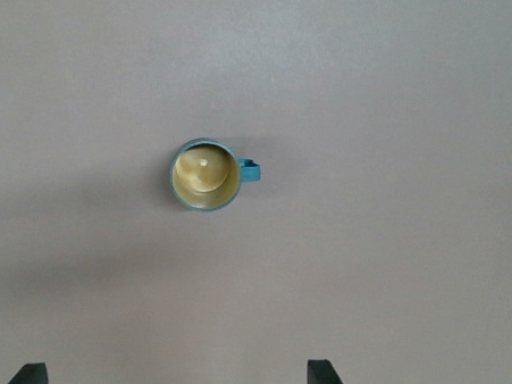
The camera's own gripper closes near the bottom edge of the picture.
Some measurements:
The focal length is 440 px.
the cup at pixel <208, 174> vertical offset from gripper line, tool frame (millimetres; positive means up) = 57
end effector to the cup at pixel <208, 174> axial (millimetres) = 427
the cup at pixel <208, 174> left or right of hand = right
